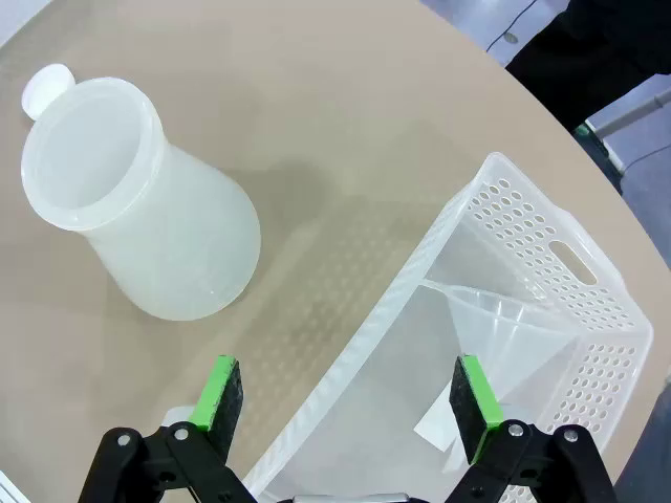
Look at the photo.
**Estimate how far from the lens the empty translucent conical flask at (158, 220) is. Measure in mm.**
118 millimetres

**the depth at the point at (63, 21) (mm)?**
248 millimetres

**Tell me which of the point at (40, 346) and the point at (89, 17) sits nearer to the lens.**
the point at (40, 346)

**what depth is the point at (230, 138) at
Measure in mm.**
266 millimetres

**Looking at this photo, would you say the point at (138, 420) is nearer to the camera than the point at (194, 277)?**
no

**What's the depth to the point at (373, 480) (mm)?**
252 millimetres

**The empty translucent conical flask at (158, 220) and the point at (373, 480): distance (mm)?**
242 millimetres

